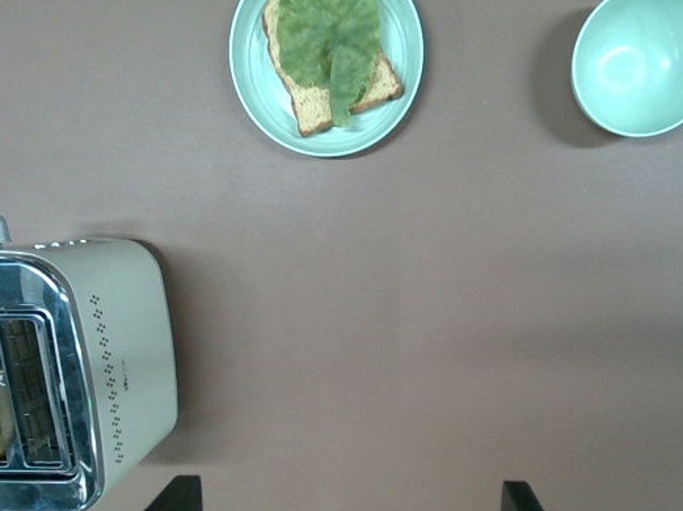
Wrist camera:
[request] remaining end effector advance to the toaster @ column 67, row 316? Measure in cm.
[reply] Roughly 27.0cm
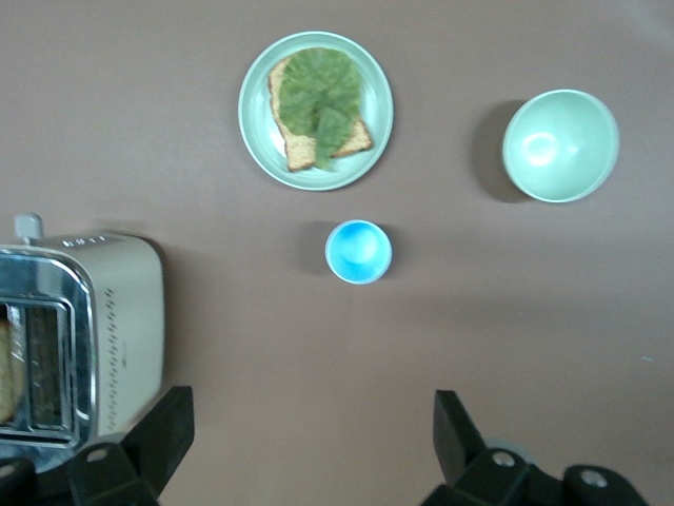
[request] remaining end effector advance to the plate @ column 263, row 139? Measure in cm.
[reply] Roughly 39.7cm
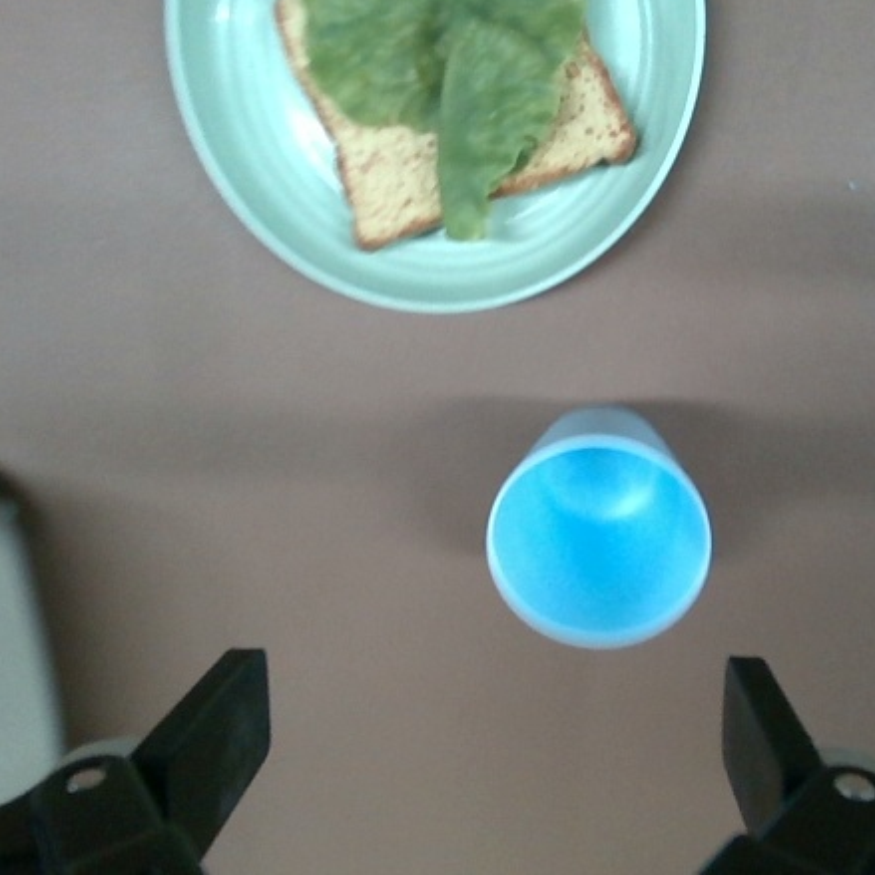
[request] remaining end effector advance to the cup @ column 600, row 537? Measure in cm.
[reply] Roughly 17.8cm
